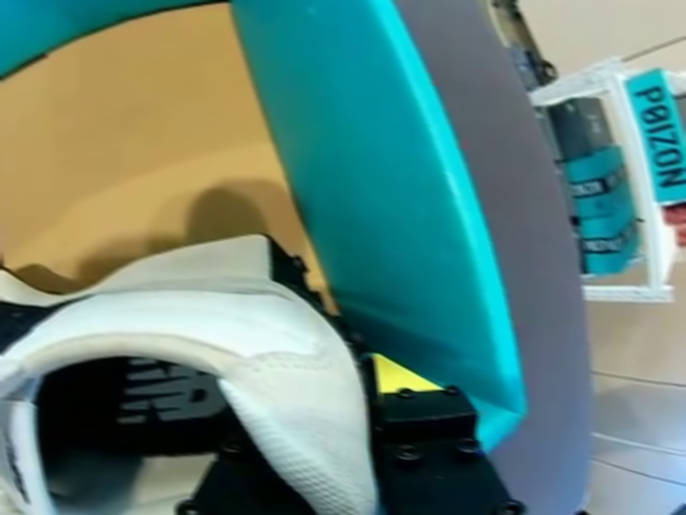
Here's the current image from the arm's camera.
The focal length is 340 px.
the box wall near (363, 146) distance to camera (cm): 11.8
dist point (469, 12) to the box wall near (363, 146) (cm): 33.6
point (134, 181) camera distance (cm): 16.8
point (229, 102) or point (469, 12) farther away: point (469, 12)
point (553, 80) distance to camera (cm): 121.0
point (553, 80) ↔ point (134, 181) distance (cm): 174.4
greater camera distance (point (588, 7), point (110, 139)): point (588, 7)
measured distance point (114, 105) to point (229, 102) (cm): 7.8
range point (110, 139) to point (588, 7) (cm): 211.7
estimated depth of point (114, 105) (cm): 15.9
